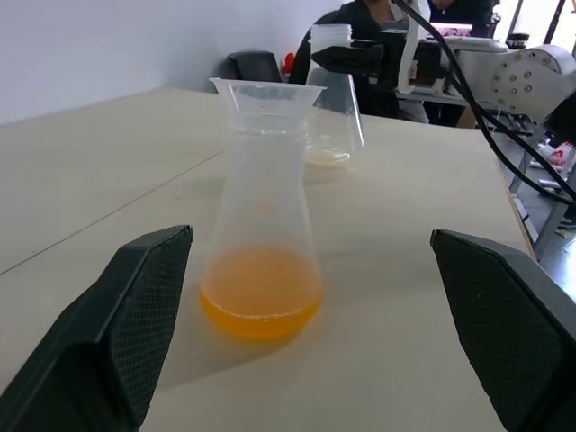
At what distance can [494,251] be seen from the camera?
2.95 inches

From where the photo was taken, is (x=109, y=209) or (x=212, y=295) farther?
(x=109, y=209)

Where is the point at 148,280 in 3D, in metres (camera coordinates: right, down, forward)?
(-0.027, 0.013, 0.070)

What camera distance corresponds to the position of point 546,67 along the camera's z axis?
0.939 ft

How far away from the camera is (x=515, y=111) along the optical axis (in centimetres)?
30.9

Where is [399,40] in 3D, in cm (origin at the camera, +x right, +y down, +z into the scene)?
(10.2, -16.1, 31.8)

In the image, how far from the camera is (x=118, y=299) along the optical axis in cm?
6.1

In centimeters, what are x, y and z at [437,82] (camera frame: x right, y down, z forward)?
(13.8, -12.3, 32.1)

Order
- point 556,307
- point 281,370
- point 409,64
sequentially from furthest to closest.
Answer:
1. point 409,64
2. point 281,370
3. point 556,307

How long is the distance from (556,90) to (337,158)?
245mm

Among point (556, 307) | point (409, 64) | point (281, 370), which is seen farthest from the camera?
point (409, 64)

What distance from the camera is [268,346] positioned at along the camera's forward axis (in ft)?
0.70

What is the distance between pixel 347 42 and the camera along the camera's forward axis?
350 millimetres

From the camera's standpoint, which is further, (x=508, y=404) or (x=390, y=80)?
(x=390, y=80)

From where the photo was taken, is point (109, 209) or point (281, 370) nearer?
point (281, 370)

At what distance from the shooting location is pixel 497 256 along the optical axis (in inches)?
2.90

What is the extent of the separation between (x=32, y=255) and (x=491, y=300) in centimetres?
33.2

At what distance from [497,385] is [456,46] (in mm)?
330

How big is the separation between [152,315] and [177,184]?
373mm

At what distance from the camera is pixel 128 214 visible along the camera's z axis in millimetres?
355

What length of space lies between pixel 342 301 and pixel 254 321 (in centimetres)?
6.6

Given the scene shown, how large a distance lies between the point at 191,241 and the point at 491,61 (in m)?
0.32

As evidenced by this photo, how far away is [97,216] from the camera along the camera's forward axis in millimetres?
350
